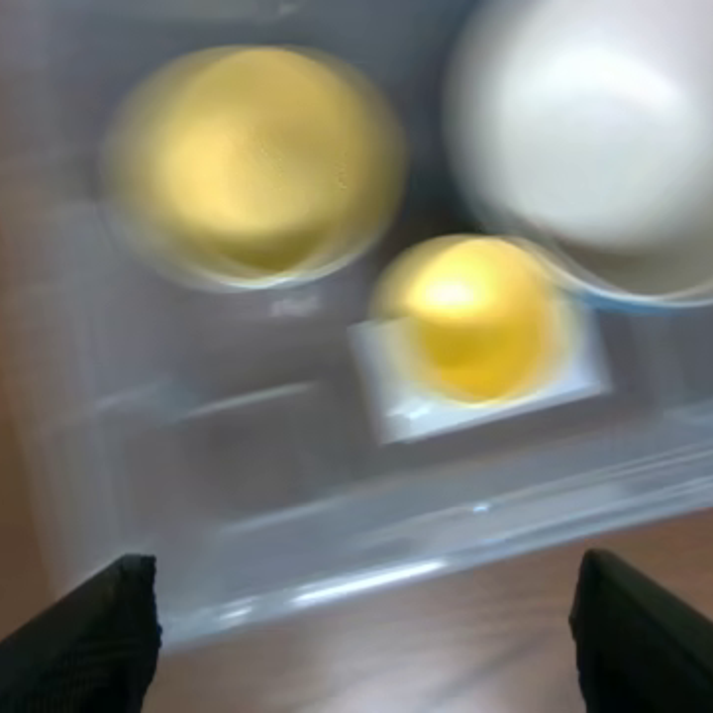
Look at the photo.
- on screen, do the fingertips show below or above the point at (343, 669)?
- In the image, the fingertips are above the point at (343, 669).
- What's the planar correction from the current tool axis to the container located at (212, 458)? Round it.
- The in-plane displacement from the gripper axis to the container located at (212, 458) amounts to 8 cm to the left and 14 cm down.
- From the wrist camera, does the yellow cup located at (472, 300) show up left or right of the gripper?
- For the yellow cup located at (472, 300), it's right.
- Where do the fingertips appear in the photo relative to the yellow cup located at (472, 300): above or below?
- The fingertips appear below the yellow cup located at (472, 300) in the photo.
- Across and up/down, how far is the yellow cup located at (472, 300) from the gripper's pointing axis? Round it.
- The gripper should go 7 cm to the right and 5 cm down.
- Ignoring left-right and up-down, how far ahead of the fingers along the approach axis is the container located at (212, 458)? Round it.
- 24 cm along the approach axis.
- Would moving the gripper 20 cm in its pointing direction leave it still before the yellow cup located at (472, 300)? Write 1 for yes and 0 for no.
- 1
